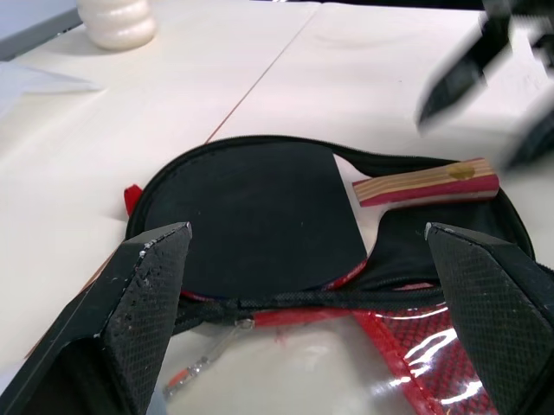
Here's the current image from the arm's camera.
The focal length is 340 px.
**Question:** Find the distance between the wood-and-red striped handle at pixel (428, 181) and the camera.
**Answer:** ~239 mm

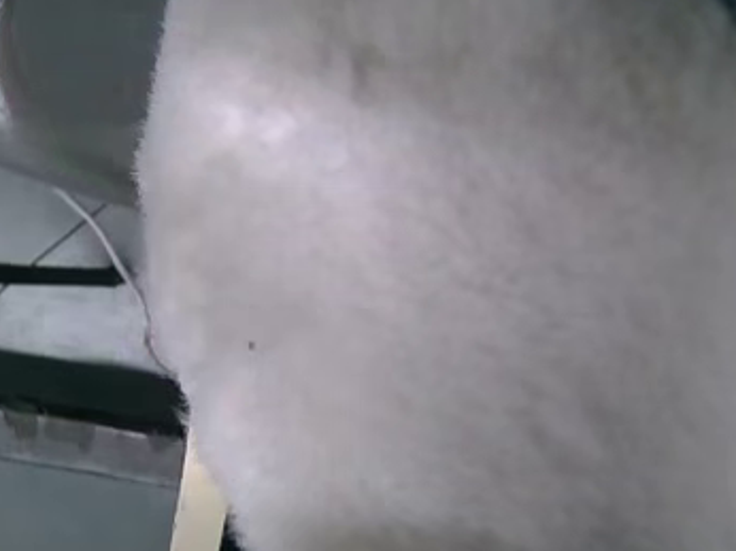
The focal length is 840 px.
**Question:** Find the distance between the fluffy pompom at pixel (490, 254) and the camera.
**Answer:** ~57 mm

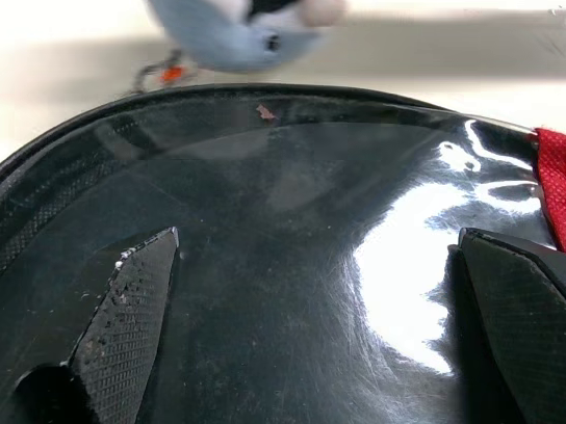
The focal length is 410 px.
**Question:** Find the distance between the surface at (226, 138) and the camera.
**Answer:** ~129 mm

